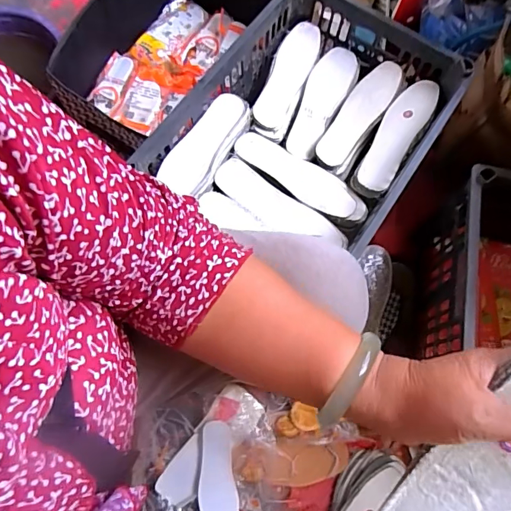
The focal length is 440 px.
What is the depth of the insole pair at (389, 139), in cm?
72.9
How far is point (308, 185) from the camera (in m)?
0.70
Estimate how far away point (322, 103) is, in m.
0.76
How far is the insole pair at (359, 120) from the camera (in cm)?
74.4
